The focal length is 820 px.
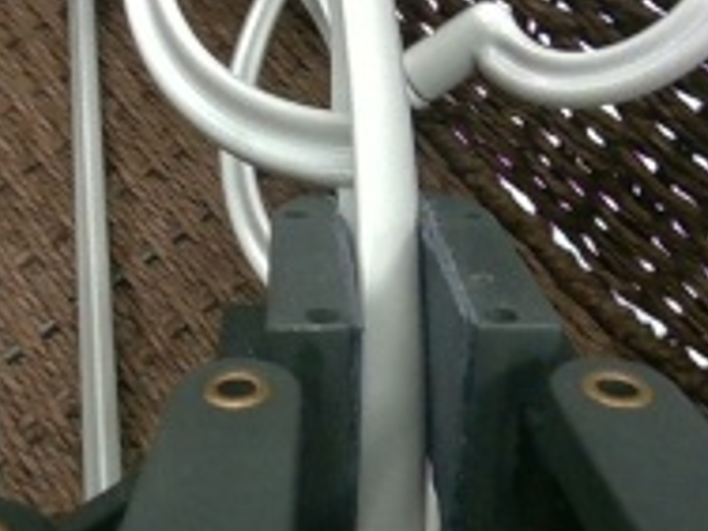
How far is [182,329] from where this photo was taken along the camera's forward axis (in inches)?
9.15

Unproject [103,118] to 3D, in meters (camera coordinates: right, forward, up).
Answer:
(-0.083, 0.262, 0.049)

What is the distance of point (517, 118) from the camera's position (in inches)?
9.09

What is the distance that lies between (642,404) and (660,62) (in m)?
0.096

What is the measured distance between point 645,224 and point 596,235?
0.020 meters

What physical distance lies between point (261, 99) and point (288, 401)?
2.49 inches

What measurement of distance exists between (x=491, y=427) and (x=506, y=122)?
6.67 inches

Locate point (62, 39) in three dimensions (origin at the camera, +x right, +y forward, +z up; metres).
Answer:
(-0.102, 0.274, 0.079)

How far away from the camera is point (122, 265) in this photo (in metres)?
0.240

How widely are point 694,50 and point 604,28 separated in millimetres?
42

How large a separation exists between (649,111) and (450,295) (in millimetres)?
128

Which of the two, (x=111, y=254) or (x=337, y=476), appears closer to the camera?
(x=337, y=476)

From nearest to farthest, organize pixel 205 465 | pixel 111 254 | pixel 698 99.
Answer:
pixel 205 465, pixel 698 99, pixel 111 254

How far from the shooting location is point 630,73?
0.492 ft

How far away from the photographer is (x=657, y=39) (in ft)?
0.484

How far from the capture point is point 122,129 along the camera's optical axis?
260mm

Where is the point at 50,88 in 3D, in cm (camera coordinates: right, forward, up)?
(-10.2, 26.5, 6.0)

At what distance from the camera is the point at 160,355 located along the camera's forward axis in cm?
22.8

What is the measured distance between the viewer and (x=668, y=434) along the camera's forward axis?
67mm

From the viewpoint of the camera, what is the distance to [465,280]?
8.5cm

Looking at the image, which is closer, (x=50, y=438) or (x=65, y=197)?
(x=50, y=438)

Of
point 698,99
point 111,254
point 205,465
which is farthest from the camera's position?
point 111,254
